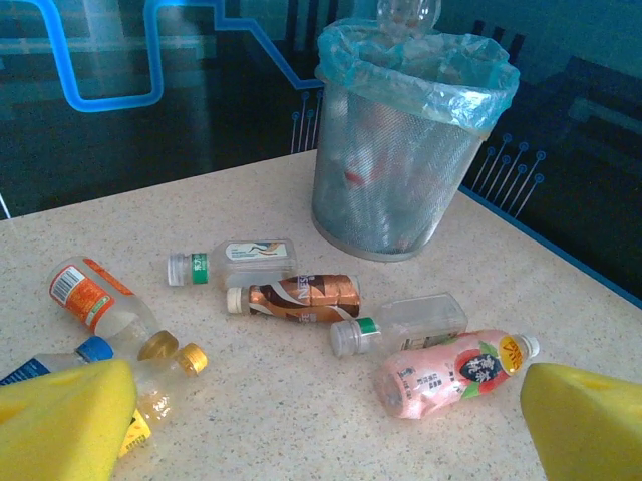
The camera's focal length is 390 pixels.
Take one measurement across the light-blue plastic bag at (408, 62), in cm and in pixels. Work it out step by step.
True span ≈ 24.9 cm
Opposite edges: (322, 33), (512, 97)
Span in pixels = sqrt((512 - 322)^2 + (97 - 33)^2) = 200 px
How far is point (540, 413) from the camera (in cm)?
8.6
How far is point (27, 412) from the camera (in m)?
0.07
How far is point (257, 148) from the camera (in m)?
0.77
